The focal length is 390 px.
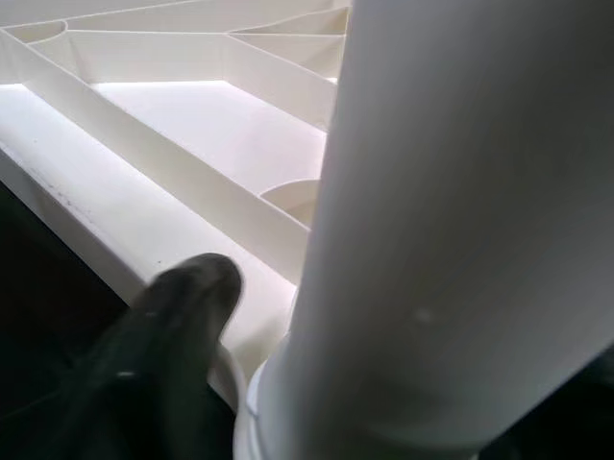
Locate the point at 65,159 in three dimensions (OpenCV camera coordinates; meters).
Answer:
(-0.100, -0.029, 0.159)

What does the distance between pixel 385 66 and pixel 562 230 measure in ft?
0.135

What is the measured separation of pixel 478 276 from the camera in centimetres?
7.4

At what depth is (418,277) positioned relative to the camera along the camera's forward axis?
78mm

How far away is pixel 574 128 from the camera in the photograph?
0.058 meters

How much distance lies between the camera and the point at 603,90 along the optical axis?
5.4 cm

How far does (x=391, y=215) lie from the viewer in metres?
0.077

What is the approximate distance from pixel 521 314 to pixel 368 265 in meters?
0.031

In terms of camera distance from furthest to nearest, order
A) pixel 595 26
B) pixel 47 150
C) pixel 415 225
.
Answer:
pixel 47 150, pixel 415 225, pixel 595 26

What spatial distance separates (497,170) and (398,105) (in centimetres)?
2.0

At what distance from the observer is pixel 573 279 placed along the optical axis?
0.233 feet

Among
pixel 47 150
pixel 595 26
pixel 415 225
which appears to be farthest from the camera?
pixel 47 150

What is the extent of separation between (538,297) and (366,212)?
36 millimetres

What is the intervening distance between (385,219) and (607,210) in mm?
36

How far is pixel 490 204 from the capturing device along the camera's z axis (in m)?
0.067

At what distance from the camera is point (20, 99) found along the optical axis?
7.50 inches

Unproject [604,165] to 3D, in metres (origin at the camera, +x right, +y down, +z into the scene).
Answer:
(0.045, -0.010, 0.059)

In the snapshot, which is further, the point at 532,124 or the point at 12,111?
the point at 12,111

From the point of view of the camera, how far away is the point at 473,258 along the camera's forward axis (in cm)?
7.2

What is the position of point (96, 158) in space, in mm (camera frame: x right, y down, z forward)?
(-101, -34, 185)

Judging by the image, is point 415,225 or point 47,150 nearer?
point 415,225

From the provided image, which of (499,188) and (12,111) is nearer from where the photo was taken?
(499,188)
